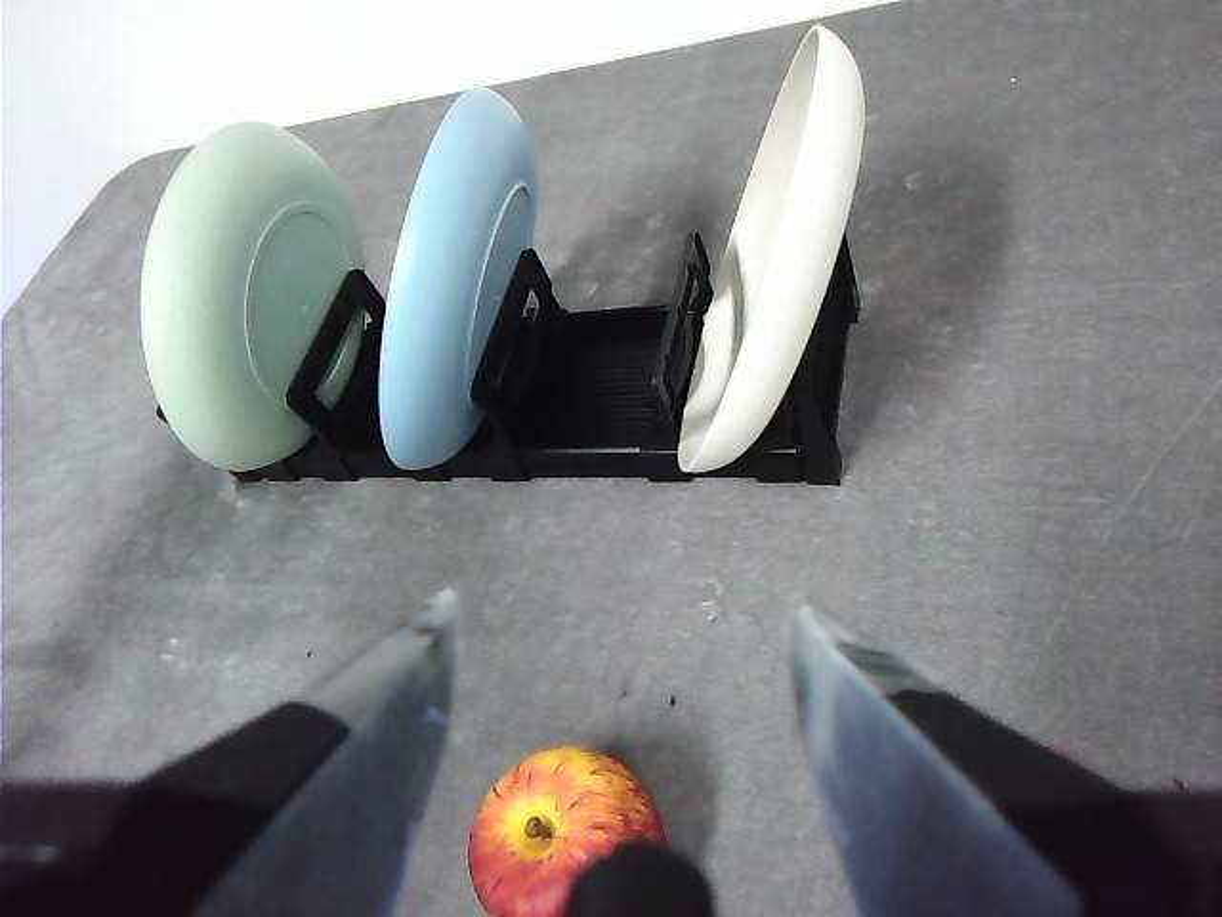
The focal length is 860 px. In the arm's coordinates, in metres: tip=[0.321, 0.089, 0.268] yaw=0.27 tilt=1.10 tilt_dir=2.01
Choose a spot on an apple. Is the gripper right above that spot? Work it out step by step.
Apple: pixel (558, 831)
Spot straight below the gripper: below the picture
Error right in the picture ≈ -0.085 m
Error up in the picture ≈ 0.032 m
Picture right, in the arm's axes = (cos(yaw), sin(yaw)) = (cos(0.27), sin(0.27)) = (0.964, 0.267)
Picture up, in the arm's axes = (-sin(yaw), cos(yaw)) = (-0.267, 0.964)
Move = error right × picture right + error up × picture up = -0.085 × (0.964, 0.267) + 0.032 × (-0.267, 0.964) = (-0.090, 0.008) m
Target = tip + move = (0.321, 0.089) + (-0.090, 0.008) = (0.231, 0.097) m
Distance to move = √((-0.090)² + 0.008²) = 0.090 m
Lined up (within 0.02 m)? 0.090 ≥ 0.02, so no
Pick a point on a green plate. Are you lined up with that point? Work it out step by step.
Green plate: pixel (239, 287)
Spot straight below the gripper: below the picture
Error right in the picture ≈ -0.231 m
Error up in the picture ≈ 0.276 m
Picture right, in the arm's axes = (cos(yaw), sin(yaw)) = (cos(0.27), sin(0.27)) = (0.964, 0.267)
Picture up, in the arm's axes = (-sin(yaw), cos(yaw)) = (-0.267, 0.964)
Move = error right × picture right + error up × picture up = -0.231 × (0.964, 0.267) + 0.276 × (-0.267, 0.964) = (-0.296, 0.204) m
Target = tip + move = (0.321, 0.089) + (-0.296, 0.204) = (0.025, 0.293) m
Distance to move = √((-0.296)² + 0.204²) = 0.359 m
Lined up (within 0.02 m)? 0.359 ≥ 0.02, so no
